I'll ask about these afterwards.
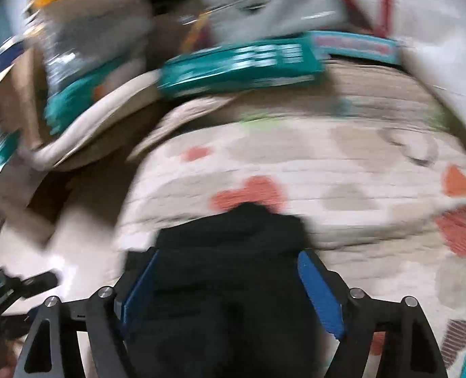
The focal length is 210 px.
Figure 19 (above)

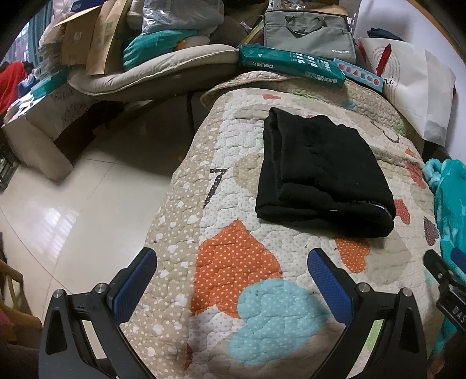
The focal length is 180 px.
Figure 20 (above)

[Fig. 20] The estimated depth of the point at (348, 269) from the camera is 160 millimetres.
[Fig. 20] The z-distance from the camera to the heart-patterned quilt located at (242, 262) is 165 millimetres.
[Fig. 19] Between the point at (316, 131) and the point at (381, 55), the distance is 274 millimetres.
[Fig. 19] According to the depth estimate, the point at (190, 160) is 323 millimetres from the camera.
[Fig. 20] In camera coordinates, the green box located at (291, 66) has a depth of 393 millimetres.
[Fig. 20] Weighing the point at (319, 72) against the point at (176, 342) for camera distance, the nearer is the point at (176, 342).
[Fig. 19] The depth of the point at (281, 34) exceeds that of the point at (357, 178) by 160 millimetres.
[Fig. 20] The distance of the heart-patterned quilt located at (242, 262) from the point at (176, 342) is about 103 millimetres.
